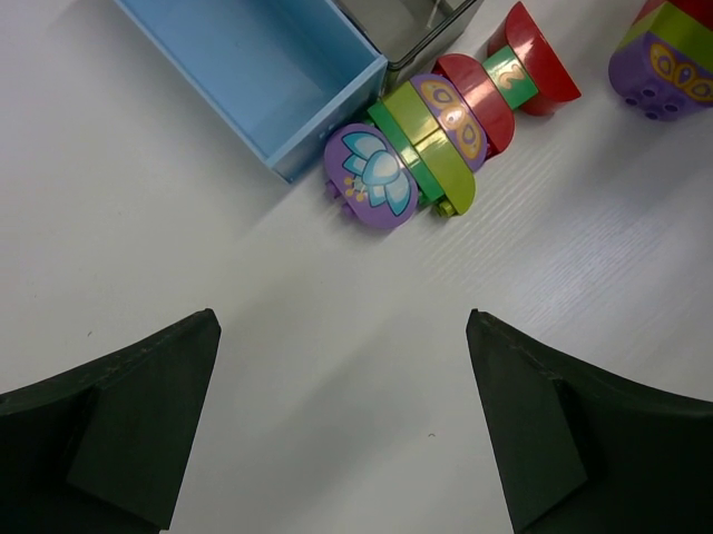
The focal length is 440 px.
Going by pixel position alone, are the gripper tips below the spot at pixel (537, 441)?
No.

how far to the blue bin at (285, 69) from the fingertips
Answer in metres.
Roughly 0.185 m.

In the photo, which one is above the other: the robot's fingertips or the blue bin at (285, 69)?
The blue bin at (285, 69).

